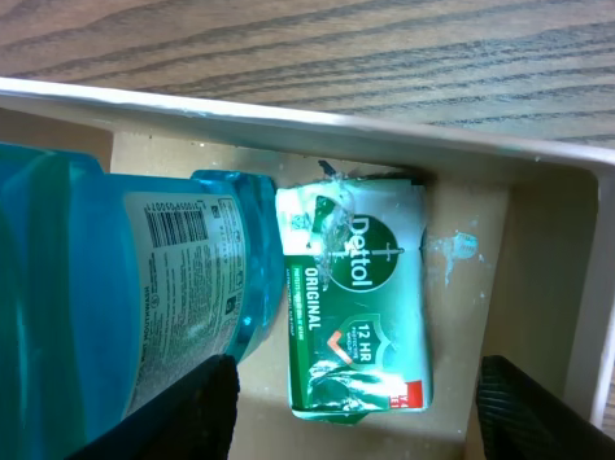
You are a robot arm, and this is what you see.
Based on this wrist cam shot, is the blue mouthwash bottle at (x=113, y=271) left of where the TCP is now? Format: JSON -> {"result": true}
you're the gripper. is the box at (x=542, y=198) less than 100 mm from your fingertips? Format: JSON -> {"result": true}
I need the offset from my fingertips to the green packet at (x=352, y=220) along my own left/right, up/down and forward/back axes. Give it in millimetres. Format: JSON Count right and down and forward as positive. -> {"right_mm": 0, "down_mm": -11, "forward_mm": 64}
